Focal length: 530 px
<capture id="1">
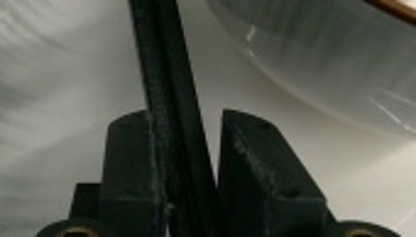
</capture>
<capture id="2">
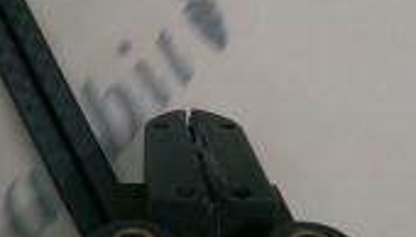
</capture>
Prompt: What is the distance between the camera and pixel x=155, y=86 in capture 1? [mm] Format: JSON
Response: {"result_mm": 105}

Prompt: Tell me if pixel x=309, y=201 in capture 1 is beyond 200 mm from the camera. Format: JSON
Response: {"result": false}

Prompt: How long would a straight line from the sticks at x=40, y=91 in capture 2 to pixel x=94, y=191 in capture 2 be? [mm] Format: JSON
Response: {"result_mm": 25}

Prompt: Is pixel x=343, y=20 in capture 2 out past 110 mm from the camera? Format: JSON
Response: {"result": true}

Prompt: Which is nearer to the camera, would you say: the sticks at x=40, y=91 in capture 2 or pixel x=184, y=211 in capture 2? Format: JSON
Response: {"result": "pixel x=184, y=211 in capture 2"}

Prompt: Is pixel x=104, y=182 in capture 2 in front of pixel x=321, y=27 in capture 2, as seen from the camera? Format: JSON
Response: {"result": true}

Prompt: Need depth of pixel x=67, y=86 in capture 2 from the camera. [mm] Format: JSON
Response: {"result_mm": 113}

